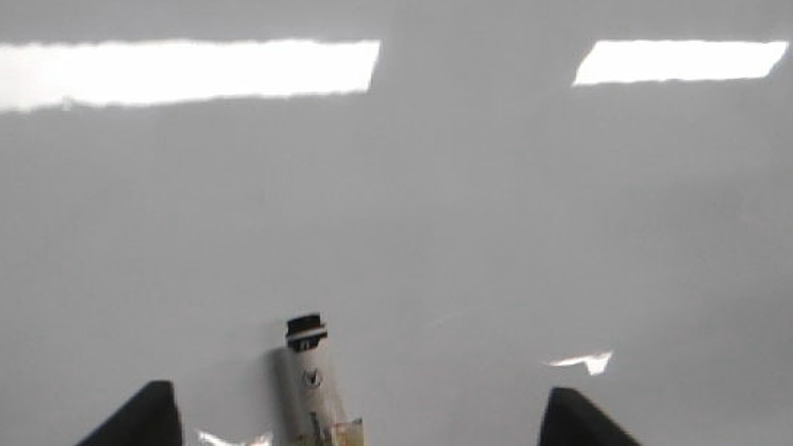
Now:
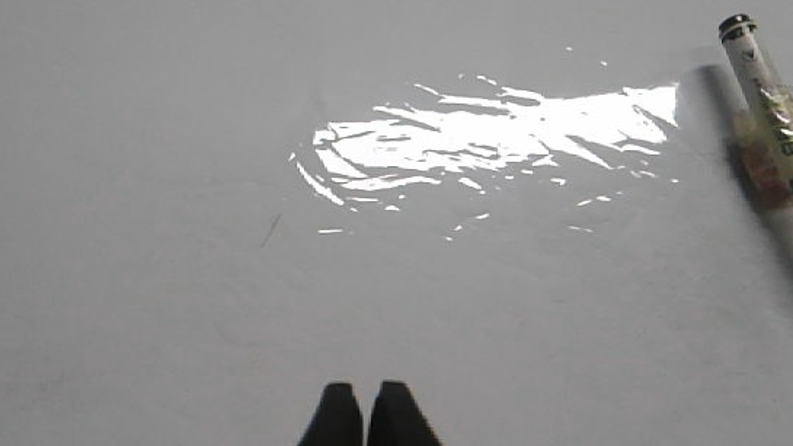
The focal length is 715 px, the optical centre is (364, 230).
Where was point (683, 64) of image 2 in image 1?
[251, 349]
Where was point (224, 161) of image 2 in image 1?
out of view
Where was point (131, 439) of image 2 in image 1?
out of view
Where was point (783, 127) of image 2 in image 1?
out of view
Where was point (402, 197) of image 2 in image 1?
out of view
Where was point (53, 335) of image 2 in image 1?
out of view
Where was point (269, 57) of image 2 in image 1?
out of view
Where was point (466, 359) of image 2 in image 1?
out of view
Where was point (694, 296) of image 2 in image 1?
out of view
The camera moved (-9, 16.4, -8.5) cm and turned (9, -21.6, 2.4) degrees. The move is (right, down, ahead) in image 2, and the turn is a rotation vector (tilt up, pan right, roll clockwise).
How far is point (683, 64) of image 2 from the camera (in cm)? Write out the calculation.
In image 1: (251, 349)
Lens distortion: small
Without the rotation = (251, 349) rotated by (-9, 21.6, -2.4) degrees = (533, 471)
Disparity in y = 471 - 64 = 407 px
Pixels from centre = 471 - 230 = 241 px
Depth = (focal length × move down - pixels from centre × move ahead) / disparity = (715 × 16.4 - 241 × (-8.5)) / 407 = (11726 - (-2048.5)) / 407 = 13774.5 / 407 = 33.8 cm
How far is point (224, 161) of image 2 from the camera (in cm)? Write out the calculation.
In image 1: out of view, so can't triangulate
Depth ≈ 30.5 cm
